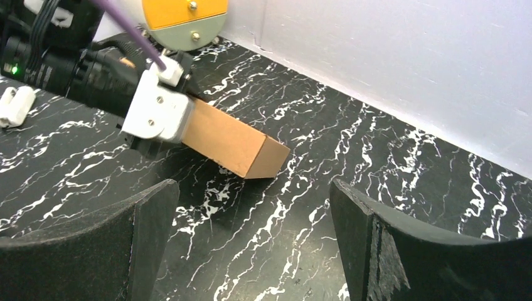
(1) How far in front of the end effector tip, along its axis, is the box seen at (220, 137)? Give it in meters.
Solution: 0.157 m forward.
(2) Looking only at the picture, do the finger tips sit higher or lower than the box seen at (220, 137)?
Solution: In the picture, the finger tips appear lower than the box seen at (220, 137).
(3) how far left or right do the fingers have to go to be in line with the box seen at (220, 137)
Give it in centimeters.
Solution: It comes to 4.9 cm to the left.
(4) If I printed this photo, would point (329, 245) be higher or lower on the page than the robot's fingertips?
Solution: In the photo, point (329, 245) appears lower than the robot's fingertips.
